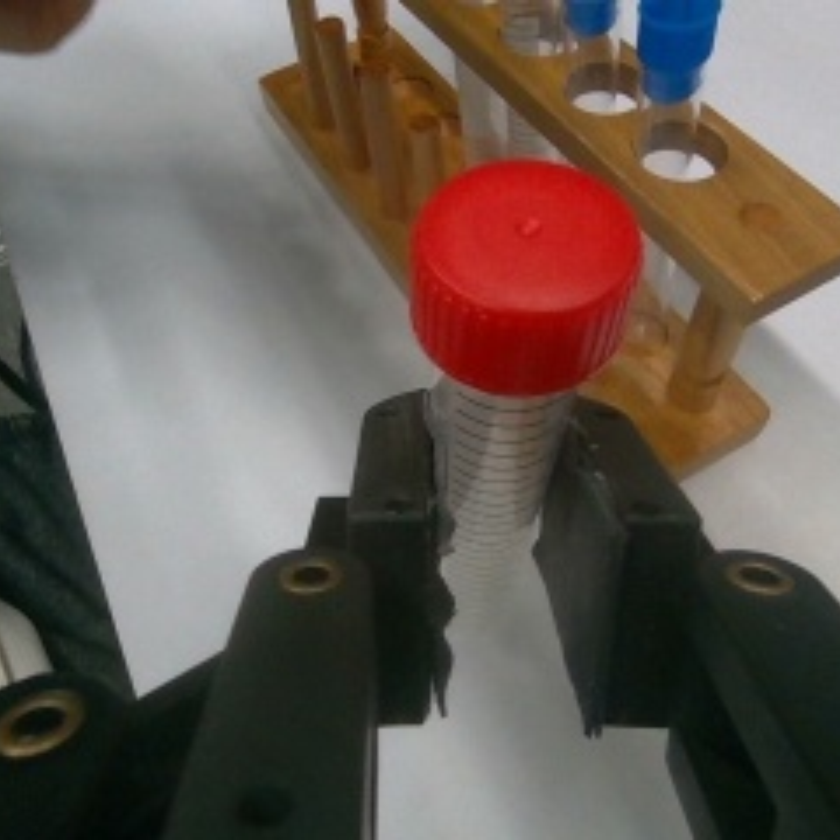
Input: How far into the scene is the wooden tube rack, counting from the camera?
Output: Approx. 16.8 cm.
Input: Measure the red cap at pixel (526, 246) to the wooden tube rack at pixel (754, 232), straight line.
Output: Approx. 13.3 cm.
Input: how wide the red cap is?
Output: Approx. 1.7 cm.
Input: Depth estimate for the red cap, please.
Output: Approx. 5.7 cm.
